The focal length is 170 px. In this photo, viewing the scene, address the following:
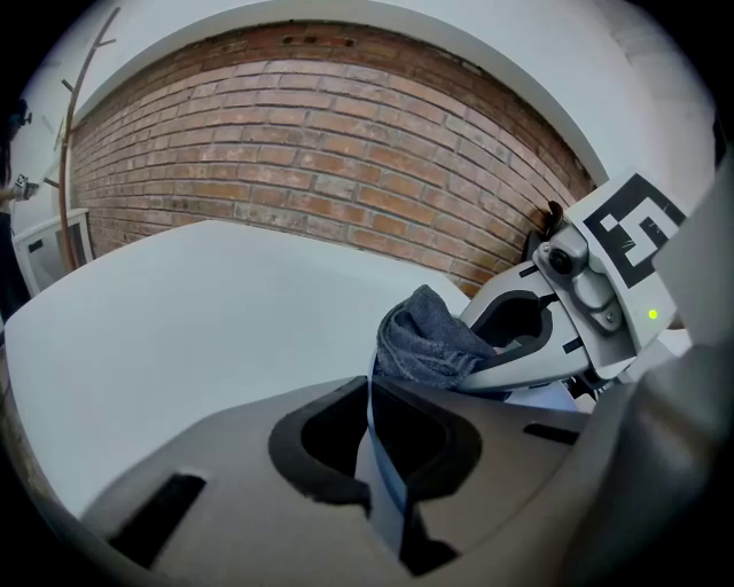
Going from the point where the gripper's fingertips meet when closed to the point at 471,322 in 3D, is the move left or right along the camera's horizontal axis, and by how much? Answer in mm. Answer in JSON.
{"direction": "right", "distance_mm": 80}

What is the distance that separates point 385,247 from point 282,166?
15.13 inches

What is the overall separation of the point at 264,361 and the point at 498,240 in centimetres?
71.5

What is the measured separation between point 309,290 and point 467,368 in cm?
22.9

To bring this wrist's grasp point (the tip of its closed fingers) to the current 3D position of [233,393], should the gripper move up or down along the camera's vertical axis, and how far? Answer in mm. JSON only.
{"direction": "down", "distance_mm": 24}

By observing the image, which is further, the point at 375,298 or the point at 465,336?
the point at 375,298

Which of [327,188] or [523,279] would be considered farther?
[327,188]

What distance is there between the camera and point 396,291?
338 millimetres

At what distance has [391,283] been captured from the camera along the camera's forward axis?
366 mm

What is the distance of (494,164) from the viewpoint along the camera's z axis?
1.308 feet

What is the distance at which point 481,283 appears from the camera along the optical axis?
1.934ft

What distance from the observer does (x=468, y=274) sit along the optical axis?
0.571 meters

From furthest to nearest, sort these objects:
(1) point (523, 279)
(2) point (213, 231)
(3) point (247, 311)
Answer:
(2) point (213, 231), (3) point (247, 311), (1) point (523, 279)

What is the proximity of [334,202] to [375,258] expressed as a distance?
7.84 inches

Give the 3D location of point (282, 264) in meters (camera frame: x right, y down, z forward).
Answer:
(-0.162, -0.053, 0.309)

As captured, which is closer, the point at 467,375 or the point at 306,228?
the point at 467,375

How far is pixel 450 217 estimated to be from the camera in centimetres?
48.0

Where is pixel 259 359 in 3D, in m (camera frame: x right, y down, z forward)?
(-0.097, 0.061, 0.136)

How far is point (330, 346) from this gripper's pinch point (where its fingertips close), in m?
0.084

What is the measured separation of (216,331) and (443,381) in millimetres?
205

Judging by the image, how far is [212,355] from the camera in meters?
0.117

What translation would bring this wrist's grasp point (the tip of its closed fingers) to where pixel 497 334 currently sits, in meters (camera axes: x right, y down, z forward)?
(0.105, -0.016, 0.018)

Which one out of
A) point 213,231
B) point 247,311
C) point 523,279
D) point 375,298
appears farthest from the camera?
point 213,231

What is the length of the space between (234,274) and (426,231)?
19.57 inches

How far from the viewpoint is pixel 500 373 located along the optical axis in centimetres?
9.4

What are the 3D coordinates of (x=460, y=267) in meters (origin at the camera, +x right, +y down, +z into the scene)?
(0.324, -0.084, 0.558)

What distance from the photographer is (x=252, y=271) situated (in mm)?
256
